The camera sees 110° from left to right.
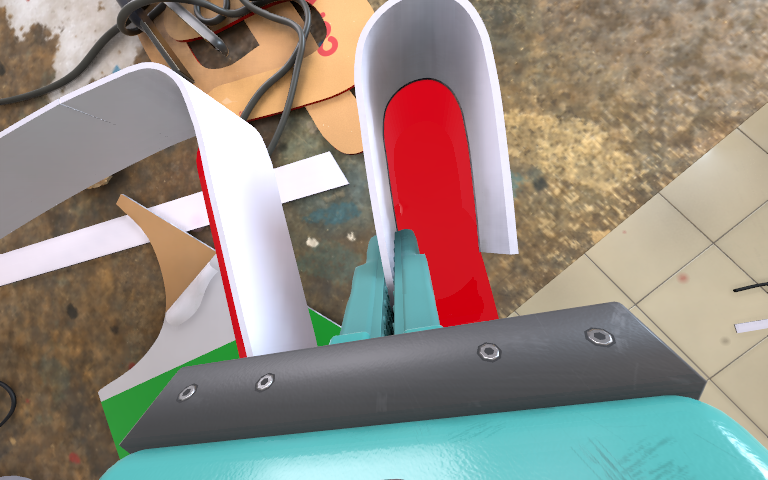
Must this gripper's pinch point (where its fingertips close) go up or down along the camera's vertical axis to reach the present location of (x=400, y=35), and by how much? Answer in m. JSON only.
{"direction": "up", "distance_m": 0.103}

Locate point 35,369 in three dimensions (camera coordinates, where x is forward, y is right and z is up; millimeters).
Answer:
(304, -392, -146)

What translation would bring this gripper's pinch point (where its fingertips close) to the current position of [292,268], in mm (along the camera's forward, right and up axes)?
(21, -65, -14)

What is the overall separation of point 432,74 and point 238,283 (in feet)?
0.517

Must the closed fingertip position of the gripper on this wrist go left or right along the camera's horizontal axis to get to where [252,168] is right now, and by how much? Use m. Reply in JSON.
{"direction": "left", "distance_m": 0.084}

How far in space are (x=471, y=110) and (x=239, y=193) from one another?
0.425ft

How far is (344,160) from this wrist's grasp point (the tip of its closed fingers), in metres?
0.140

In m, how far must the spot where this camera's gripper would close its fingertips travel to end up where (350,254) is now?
0.109

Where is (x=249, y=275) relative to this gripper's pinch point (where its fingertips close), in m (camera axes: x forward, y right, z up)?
(-0.022, -0.071, -0.013)

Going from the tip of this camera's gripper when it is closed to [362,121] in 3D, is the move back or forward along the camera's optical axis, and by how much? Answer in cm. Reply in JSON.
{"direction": "back", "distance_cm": 3.9}

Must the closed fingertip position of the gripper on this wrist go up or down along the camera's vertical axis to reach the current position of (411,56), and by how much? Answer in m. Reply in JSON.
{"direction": "up", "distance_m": 0.104}

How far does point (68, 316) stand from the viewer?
0.983 ft

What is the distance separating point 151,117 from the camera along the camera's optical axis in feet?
0.543

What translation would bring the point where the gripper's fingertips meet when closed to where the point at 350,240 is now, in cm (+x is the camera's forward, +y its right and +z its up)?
(10.2, -3.8, 0.4)

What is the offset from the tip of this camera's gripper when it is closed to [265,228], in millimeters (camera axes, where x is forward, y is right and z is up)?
(3, -74, 11)

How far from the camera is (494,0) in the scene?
24.2cm

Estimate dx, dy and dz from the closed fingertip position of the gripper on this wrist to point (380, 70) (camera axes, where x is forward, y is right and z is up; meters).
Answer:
(-0.012, -0.008, 0.092)

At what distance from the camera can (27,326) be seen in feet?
1.009

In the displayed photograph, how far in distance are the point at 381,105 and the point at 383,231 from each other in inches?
3.59

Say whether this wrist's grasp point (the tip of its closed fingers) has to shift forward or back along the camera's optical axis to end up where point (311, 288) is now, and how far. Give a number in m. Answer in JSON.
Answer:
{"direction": "forward", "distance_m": 0.106}
